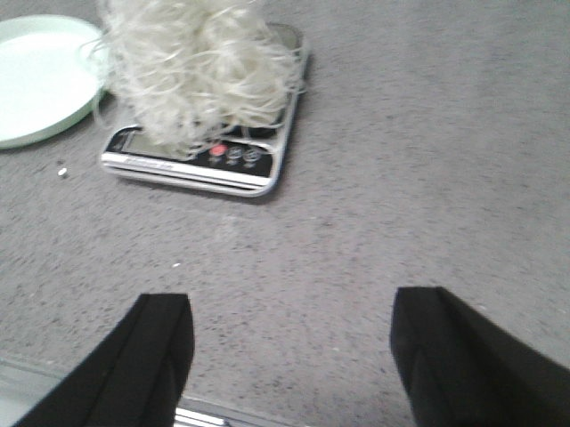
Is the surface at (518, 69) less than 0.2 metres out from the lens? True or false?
false
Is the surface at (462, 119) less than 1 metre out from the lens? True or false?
true
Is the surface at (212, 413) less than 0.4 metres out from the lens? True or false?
true
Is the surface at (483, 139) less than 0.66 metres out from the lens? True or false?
true
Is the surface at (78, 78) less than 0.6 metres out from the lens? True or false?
true
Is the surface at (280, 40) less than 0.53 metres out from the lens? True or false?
true
